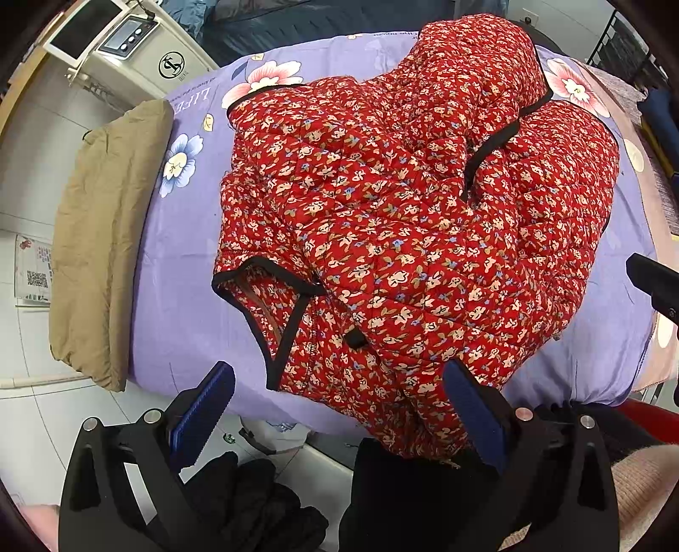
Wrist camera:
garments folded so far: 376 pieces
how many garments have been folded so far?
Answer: 376 pieces have been folded so far.
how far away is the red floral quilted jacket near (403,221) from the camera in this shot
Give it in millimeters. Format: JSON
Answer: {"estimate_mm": 227}
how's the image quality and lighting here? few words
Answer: Bright and mostly sharp, dark corners
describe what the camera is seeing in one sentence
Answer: An open gripper is over a bed with a red floral quilted garment spread on a purple flower-print sheet, next to a tan folded cloth or cushion and a white machine with a screen.
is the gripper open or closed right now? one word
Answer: Open
